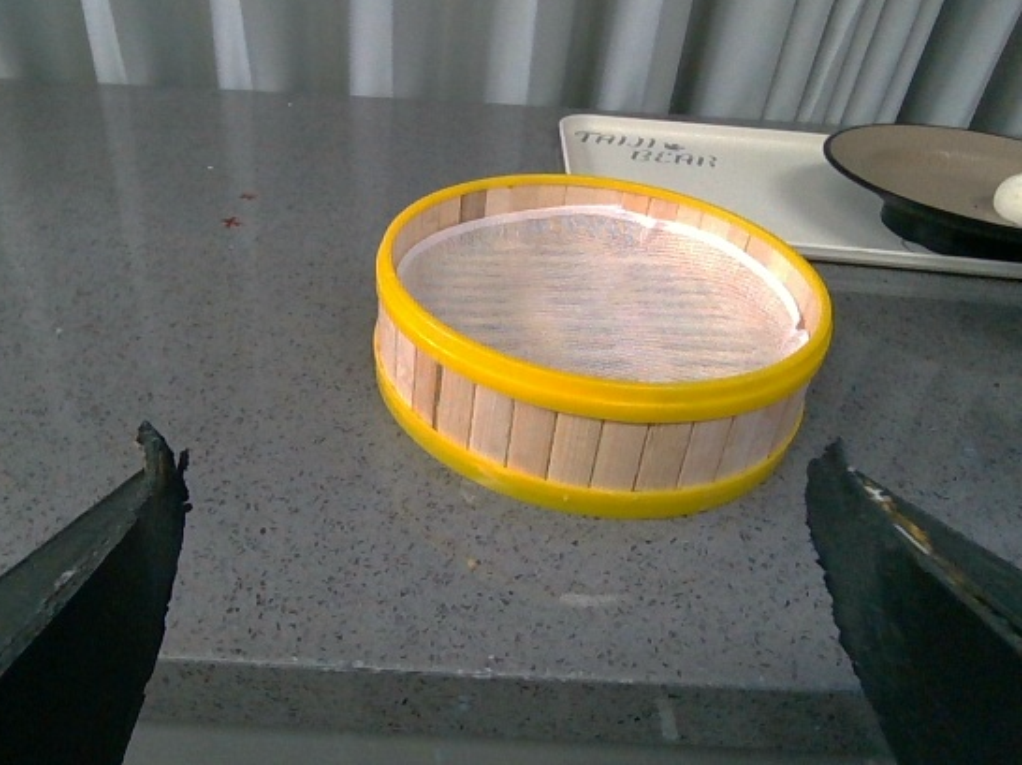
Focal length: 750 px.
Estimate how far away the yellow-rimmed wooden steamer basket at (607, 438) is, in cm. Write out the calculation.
Physical span: about 17.7 cm
Edges: (381, 307), (807, 385)
Apparent span = sqrt((807 - 381)^2 + (385 - 307)^2) = 433 px
Depth = focal length * physical span / apparent span = 750 * 17.7 / 433 = 30.7 cm
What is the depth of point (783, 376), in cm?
29.1
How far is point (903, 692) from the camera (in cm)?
8.2
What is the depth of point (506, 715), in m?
0.248
